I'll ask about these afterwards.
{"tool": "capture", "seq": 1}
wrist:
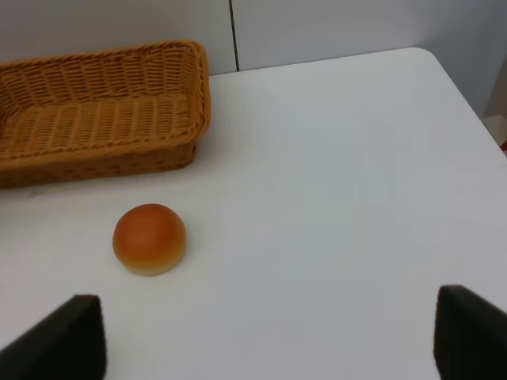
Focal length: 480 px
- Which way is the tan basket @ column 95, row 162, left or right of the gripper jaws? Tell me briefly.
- Left for the tan basket @ column 95, row 162.
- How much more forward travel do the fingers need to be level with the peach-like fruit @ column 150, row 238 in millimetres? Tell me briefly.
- 276 millimeters more.
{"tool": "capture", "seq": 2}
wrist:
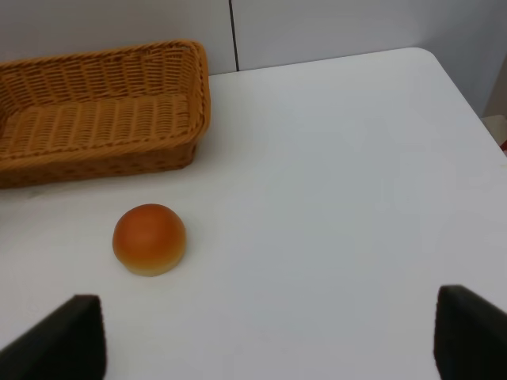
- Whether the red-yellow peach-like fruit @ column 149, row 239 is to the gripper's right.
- No.
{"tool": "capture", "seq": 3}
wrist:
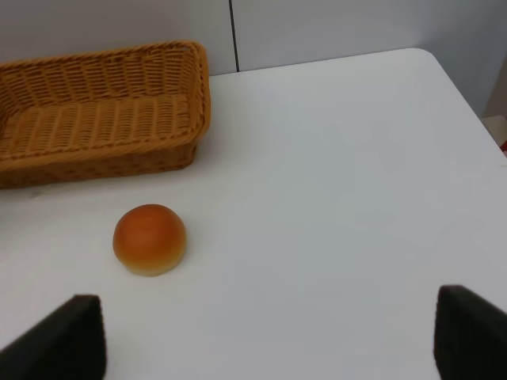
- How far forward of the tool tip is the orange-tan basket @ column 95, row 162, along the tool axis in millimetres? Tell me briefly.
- 385 millimeters forward.
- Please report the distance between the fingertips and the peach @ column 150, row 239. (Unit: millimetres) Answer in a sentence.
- That's about 317 millimeters.
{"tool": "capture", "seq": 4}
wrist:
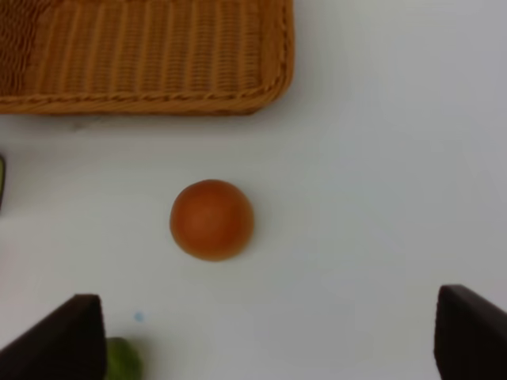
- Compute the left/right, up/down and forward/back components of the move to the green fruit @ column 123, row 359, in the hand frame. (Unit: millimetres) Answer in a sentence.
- You'd move 96 millimeters to the left, 167 millimeters down and 174 millimeters forward.
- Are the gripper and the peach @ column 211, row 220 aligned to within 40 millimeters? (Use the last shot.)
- No.
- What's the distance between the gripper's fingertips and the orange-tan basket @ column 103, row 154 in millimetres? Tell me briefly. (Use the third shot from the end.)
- My estimate: 395 millimeters.
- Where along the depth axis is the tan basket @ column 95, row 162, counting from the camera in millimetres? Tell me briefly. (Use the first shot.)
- 507 millimeters.
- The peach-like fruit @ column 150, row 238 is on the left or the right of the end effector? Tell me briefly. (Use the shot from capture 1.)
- Left, as far as I can tell.
